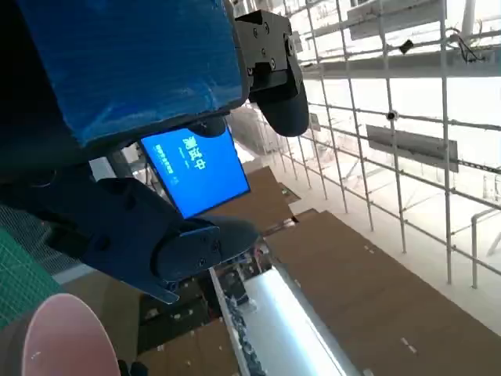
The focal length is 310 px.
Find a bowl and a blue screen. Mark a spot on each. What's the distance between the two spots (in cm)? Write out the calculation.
Bowl: at (63, 341), depth ≈ 36.0 cm
Blue screen: at (196, 168), depth ≈ 134.6 cm
Difference across the image ≈ 27.6 cm
Depth difference = 134.6 - 36.0 = 98.6 cm
Total distance = √(difference across the image² + depth difference²) = √(27.6² + 98.6²) = 102.4 cm
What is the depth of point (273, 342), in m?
2.550
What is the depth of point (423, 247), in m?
3.372
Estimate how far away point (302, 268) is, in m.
3.080
